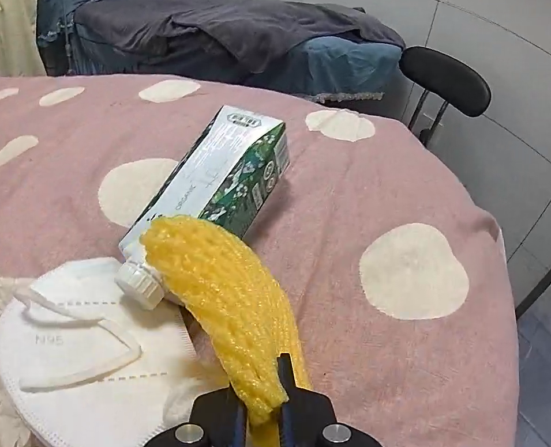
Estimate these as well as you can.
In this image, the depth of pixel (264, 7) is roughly 75.8 cm.
